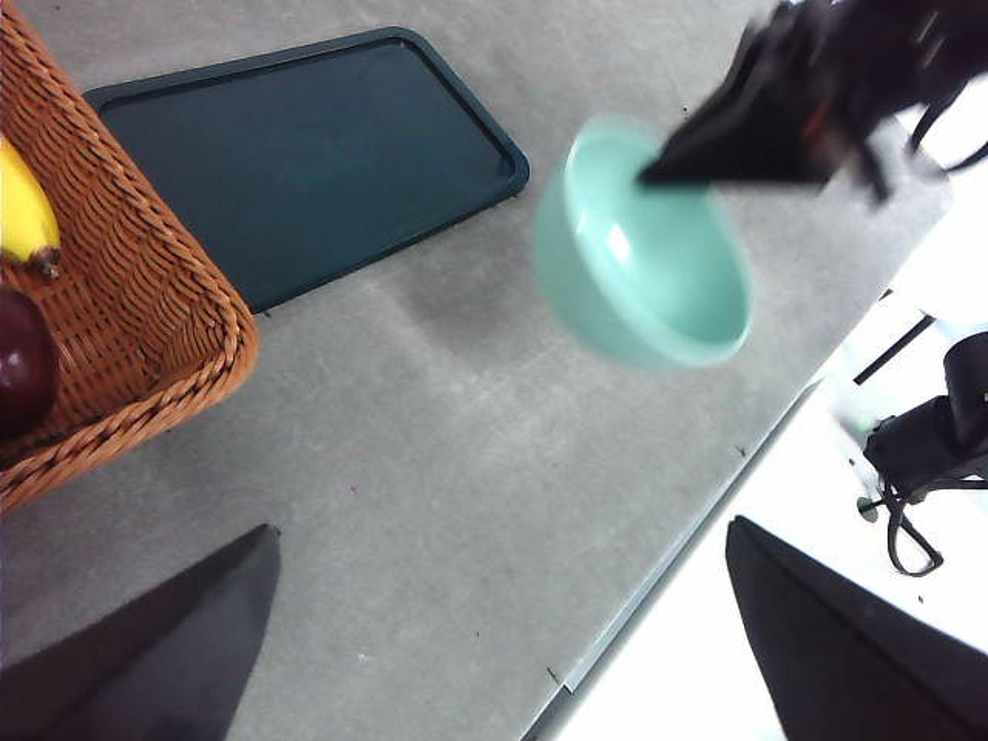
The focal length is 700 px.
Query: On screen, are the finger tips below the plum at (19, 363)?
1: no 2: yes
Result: 2
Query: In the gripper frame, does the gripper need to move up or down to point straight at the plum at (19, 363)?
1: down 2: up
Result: 1
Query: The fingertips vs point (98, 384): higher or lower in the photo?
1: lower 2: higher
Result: 1
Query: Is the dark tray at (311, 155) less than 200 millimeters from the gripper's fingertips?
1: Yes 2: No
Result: 2
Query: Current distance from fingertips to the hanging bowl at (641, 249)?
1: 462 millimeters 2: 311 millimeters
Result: 2
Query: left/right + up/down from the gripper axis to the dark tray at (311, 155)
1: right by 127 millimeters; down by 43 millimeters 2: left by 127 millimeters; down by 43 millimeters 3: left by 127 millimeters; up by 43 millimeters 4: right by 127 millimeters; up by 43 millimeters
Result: 3
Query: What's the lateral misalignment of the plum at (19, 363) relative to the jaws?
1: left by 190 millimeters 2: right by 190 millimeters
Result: 1
